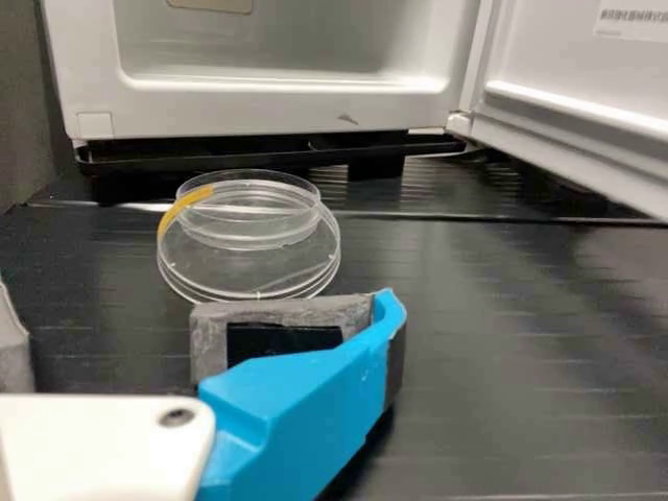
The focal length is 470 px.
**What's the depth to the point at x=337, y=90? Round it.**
About 0.38 meters.

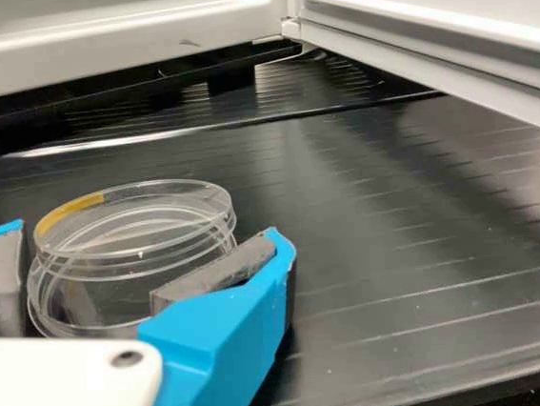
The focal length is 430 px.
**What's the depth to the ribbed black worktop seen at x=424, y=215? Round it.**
About 0.23 meters.

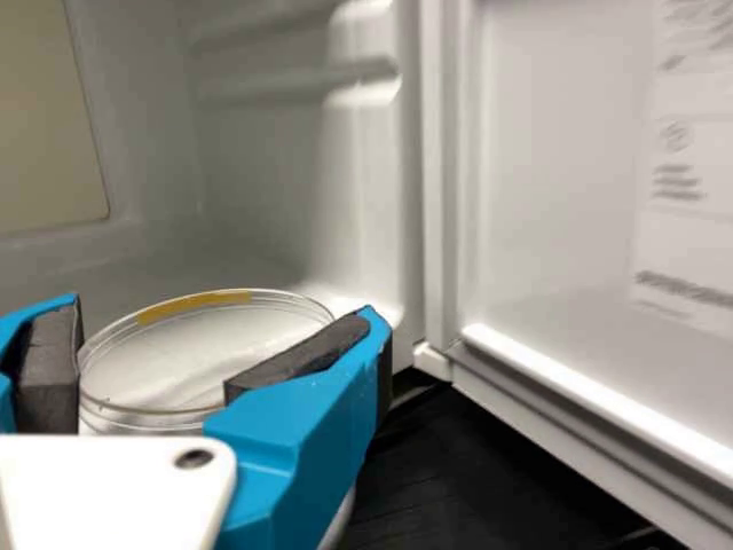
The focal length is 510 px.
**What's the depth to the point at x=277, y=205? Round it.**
About 0.40 meters.

